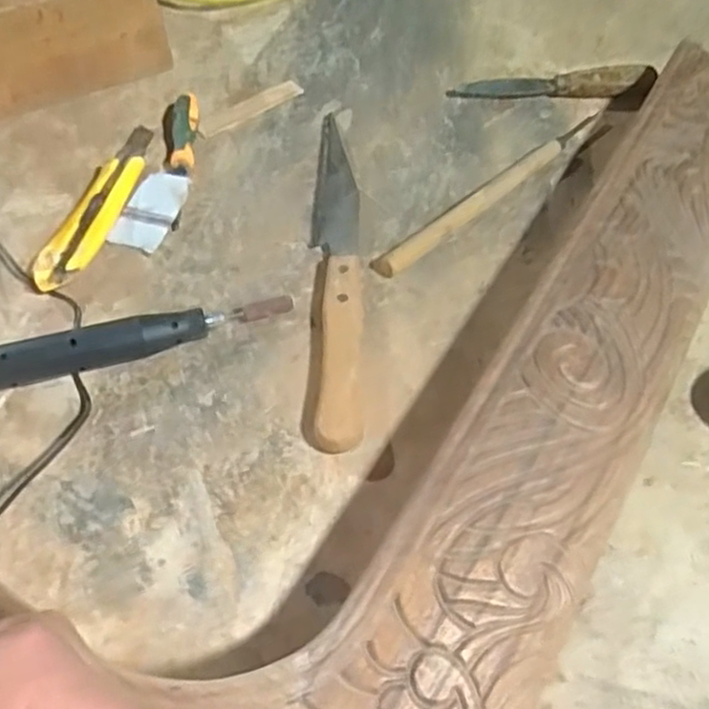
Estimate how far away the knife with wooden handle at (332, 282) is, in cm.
48.4
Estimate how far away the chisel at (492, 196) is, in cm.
51.7
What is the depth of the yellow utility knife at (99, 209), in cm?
52.2
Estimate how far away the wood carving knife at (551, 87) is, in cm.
58.4
